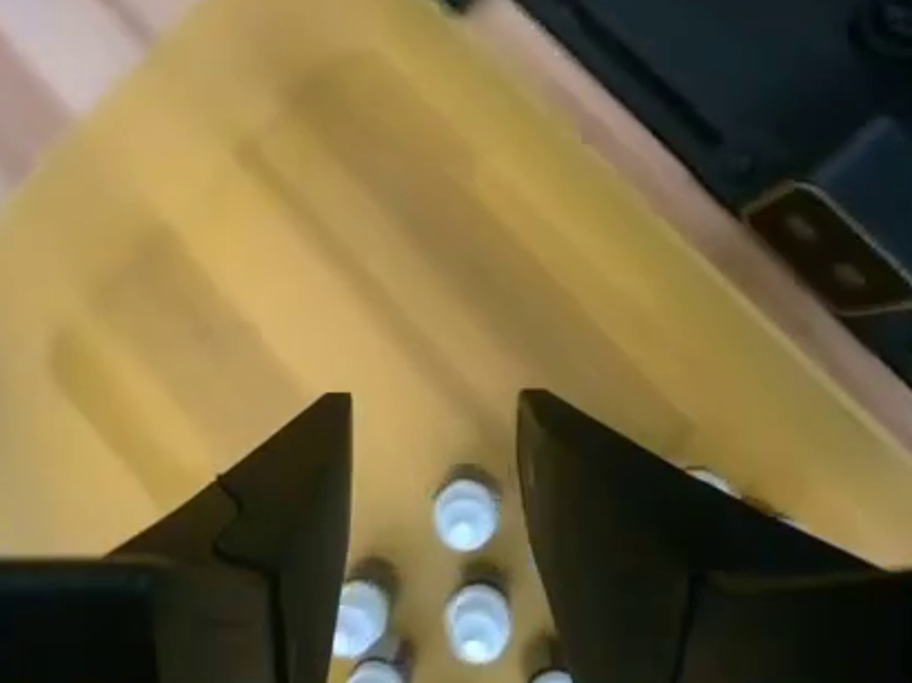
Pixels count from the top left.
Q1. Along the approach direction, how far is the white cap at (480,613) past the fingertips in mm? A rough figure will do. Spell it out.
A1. fifty-eight millimetres

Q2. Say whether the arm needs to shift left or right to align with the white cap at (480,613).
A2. right

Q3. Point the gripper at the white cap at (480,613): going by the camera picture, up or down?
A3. down

